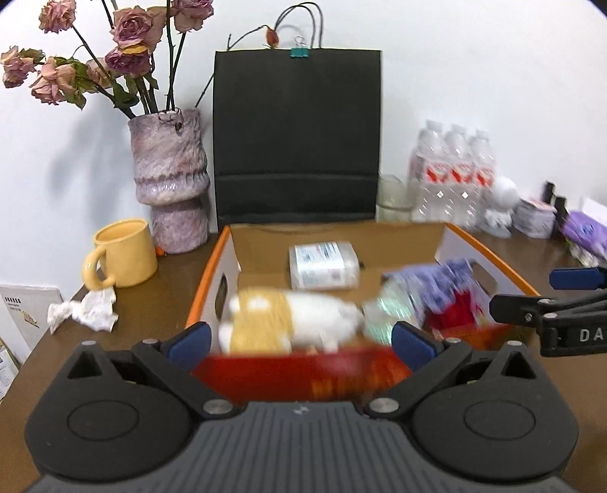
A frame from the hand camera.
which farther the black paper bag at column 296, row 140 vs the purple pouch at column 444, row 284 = black paper bag
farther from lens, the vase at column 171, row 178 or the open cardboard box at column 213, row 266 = vase
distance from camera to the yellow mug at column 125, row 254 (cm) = 34.6
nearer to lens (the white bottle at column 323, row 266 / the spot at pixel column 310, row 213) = white bottle at column 323, row 266
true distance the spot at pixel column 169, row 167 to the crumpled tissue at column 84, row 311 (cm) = 24.2
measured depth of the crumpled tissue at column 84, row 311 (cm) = 28.1
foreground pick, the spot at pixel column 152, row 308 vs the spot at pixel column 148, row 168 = spot at pixel column 152, row 308
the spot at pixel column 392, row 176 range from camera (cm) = 53.8
